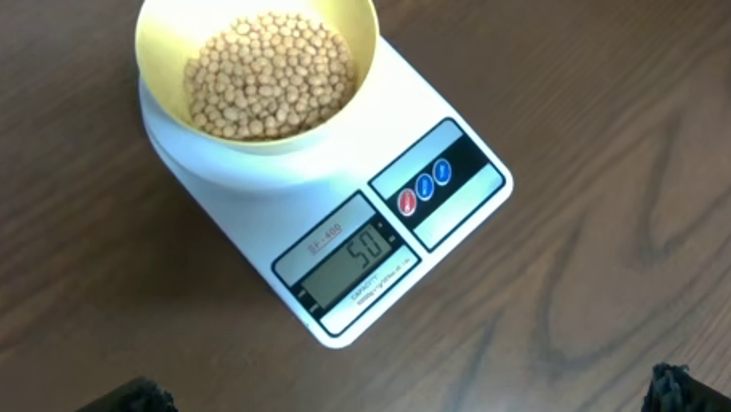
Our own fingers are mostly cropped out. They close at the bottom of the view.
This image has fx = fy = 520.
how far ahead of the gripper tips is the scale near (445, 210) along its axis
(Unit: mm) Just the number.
215
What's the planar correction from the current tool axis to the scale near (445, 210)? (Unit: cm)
2.1 right / 5.9 down
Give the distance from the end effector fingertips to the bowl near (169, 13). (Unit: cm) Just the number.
25.5
